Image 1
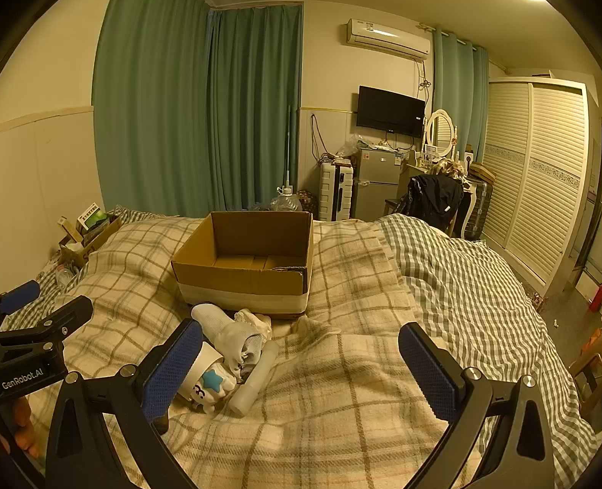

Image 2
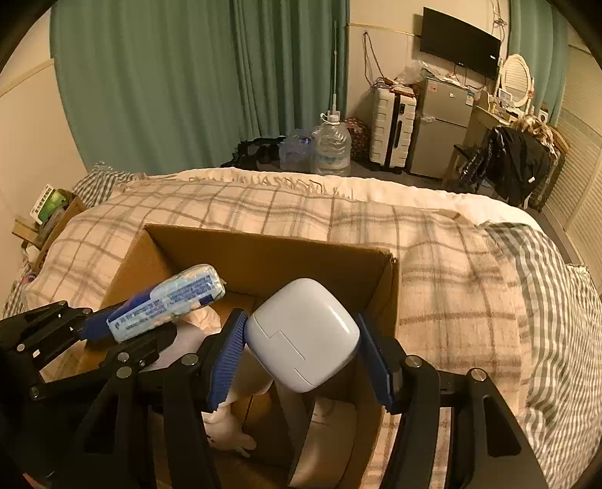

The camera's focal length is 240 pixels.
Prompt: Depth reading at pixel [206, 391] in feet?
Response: ~0.2 feet

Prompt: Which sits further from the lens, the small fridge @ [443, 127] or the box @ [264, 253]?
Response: the small fridge

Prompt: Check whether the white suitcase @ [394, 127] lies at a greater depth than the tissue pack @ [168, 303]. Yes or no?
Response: yes

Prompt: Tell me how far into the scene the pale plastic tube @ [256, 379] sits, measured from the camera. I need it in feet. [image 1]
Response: ~0.8 feet

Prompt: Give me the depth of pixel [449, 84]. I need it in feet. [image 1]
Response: ~5.8 feet

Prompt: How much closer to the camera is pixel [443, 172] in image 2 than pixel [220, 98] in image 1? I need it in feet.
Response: 1.4 feet

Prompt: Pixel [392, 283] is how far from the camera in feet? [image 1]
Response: ~1.2 feet

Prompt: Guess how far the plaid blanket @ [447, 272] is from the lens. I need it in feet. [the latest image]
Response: ~0.7 feet

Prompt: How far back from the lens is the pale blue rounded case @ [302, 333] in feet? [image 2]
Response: ~0.3 feet

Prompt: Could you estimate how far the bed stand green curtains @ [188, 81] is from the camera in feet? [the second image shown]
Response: ~3.4 feet

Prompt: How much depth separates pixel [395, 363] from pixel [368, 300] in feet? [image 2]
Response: ~0.4 feet

